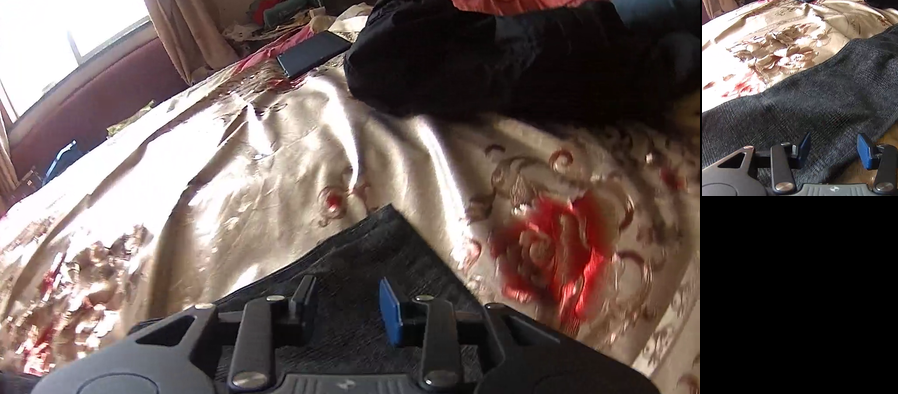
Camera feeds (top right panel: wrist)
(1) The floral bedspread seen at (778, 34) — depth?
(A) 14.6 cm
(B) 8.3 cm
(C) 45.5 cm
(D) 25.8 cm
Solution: (C) 45.5 cm
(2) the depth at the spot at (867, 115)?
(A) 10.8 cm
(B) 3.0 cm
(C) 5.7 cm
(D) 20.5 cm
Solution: (D) 20.5 cm
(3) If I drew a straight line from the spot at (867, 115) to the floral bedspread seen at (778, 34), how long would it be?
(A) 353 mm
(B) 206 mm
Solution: (A) 353 mm
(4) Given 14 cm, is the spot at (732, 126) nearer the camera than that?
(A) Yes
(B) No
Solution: (B) No
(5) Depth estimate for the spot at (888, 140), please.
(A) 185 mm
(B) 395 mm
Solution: (A) 185 mm
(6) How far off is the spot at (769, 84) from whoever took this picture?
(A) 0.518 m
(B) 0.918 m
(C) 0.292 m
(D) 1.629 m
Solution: (C) 0.292 m
